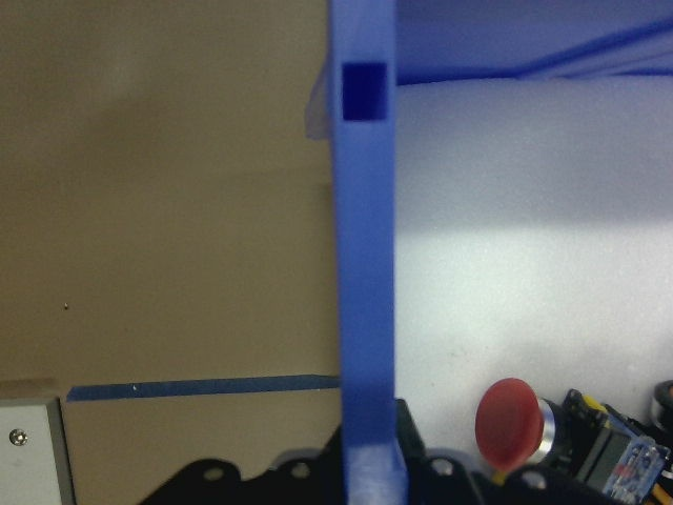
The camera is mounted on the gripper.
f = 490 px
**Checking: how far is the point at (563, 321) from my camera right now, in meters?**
Maybe 0.303 meters.

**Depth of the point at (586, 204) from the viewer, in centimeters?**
I'd estimate 29.1 centimeters.

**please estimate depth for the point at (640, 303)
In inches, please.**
That's 12.0 inches.

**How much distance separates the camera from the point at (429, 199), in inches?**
Approximately 11.2 inches.

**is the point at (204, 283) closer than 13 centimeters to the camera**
No

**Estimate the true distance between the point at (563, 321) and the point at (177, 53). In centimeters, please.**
~28.1 centimeters

